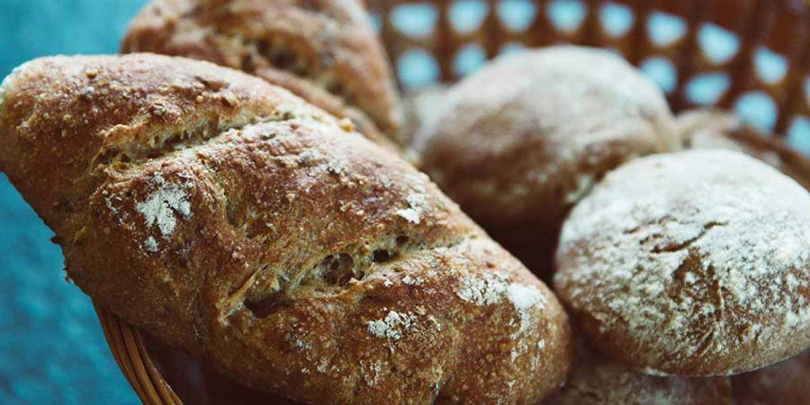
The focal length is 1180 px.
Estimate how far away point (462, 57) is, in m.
0.55
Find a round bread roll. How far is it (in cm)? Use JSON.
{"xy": [540, 138], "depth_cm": 41.6}
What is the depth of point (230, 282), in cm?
32.6
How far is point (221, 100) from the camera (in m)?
0.34
